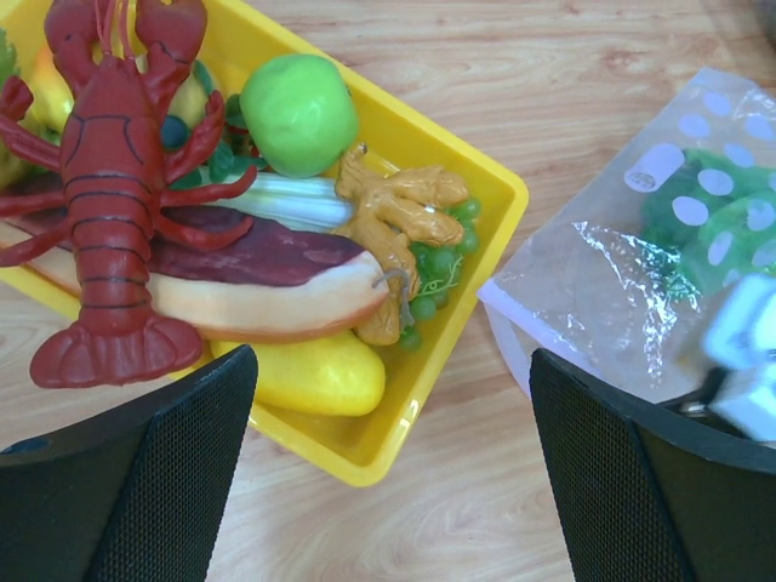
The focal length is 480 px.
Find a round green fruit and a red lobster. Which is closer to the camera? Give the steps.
Round green fruit: pixel (298, 110), depth: about 29.5 cm
Red lobster: pixel (110, 183), depth: about 23.9 cm
Comparison: 23.9 < 29.5
Closer to the camera: red lobster
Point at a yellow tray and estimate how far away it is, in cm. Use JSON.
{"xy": [424, 388], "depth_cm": 30.5}
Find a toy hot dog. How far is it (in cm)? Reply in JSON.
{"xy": [244, 285], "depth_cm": 27.5}
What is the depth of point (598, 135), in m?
0.46
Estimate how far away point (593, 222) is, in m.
0.36
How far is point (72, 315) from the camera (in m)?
0.27
